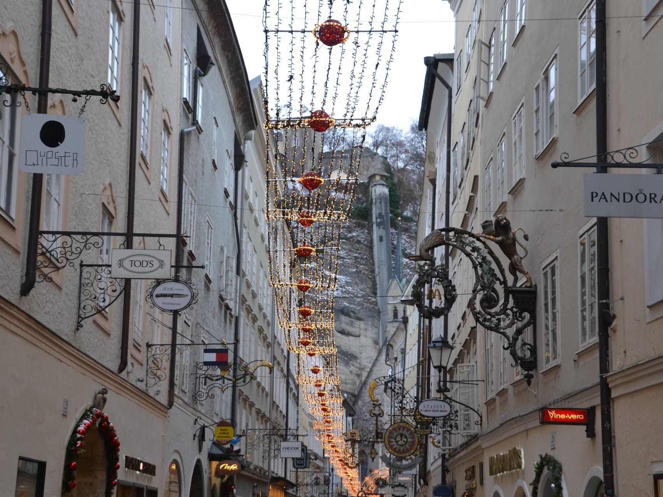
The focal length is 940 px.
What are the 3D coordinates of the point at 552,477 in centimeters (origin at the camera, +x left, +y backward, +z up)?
(-304, -1300, -316)

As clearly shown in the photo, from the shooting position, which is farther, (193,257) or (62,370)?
(193,257)

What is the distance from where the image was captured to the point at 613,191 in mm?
7843

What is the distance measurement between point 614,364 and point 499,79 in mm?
9882

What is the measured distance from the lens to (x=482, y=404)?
66.8 ft

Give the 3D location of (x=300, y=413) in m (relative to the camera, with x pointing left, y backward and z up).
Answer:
(1.96, -58.92, -10.28)

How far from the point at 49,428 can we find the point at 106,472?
3132 mm

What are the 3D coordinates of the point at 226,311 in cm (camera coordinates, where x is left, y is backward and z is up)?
(316, -2838, -189)

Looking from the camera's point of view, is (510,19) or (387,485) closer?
(510,19)

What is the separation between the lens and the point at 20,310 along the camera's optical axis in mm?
9774

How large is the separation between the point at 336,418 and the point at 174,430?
161 ft

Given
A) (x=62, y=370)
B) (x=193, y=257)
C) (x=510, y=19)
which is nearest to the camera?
(x=62, y=370)

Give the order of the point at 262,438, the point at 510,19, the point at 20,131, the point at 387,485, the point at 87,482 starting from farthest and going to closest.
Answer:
1. the point at 387,485
2. the point at 262,438
3. the point at 510,19
4. the point at 87,482
5. the point at 20,131

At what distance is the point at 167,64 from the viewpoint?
1917 centimetres

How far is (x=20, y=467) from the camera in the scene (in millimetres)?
10221

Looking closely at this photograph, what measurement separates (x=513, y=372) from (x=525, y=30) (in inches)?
235

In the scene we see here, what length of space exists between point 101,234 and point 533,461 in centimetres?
765

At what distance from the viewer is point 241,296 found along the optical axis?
31922 millimetres

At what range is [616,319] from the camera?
1042 cm

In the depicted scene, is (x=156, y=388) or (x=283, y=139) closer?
(x=156, y=388)

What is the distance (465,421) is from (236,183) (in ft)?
40.5

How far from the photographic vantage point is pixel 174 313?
19079 mm

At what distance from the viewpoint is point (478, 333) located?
2139 centimetres
